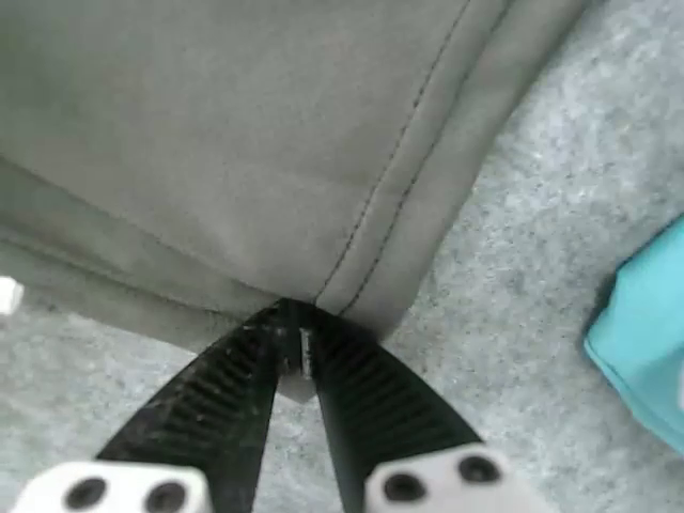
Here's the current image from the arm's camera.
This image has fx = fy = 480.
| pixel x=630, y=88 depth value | 10.8 centimetres |
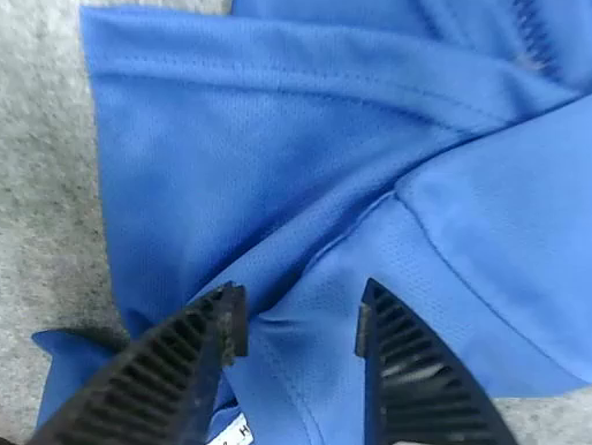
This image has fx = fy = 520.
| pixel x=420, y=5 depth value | 13.7 centimetres |
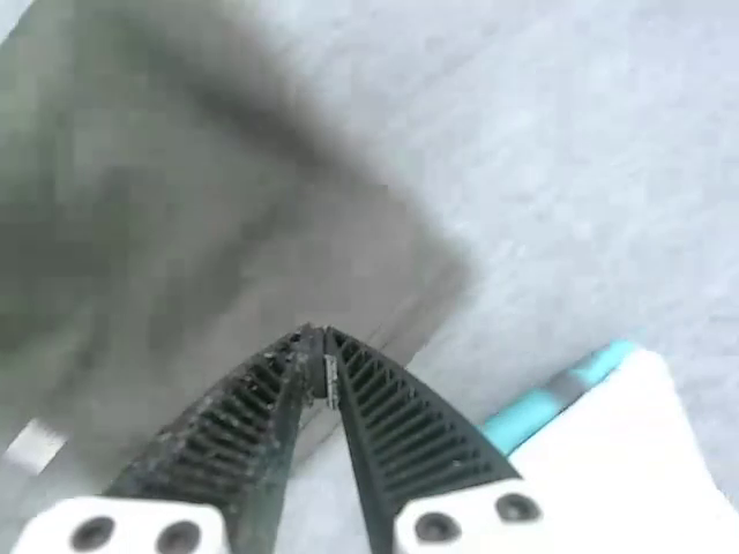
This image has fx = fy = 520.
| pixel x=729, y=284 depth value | 29.0 centimetres |
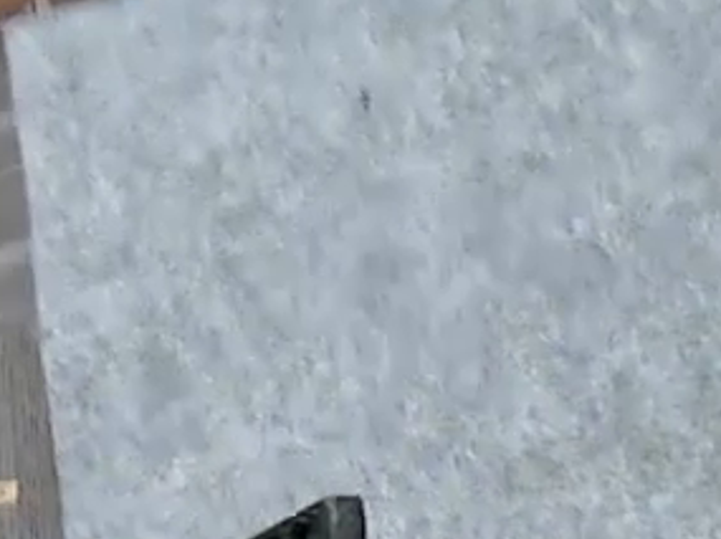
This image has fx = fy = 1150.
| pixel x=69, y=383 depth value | 30.3 centimetres |
